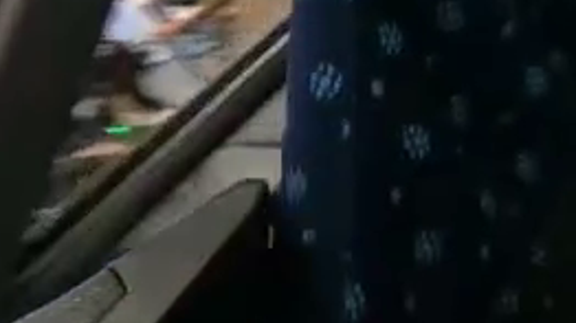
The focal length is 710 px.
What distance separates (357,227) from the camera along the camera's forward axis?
99 mm

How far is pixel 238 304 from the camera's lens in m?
0.086

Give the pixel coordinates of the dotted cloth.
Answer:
[572, 82]

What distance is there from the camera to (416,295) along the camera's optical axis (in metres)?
0.102

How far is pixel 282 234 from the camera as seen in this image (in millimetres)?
100

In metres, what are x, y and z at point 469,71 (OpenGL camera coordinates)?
(0.028, 0.014, -0.109)

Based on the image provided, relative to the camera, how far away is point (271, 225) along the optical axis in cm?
9.9

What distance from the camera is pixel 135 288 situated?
7.3 centimetres

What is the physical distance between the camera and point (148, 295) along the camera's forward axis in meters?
0.071

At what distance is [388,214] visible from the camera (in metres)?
0.101
